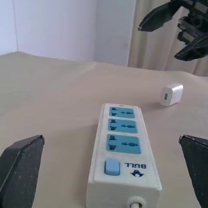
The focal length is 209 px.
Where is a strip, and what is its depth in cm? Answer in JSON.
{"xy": [123, 153], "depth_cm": 18.9}
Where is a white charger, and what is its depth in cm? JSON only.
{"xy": [170, 95], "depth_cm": 39.4}
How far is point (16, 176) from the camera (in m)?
0.069
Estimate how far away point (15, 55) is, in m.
0.839
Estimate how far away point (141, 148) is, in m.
0.200
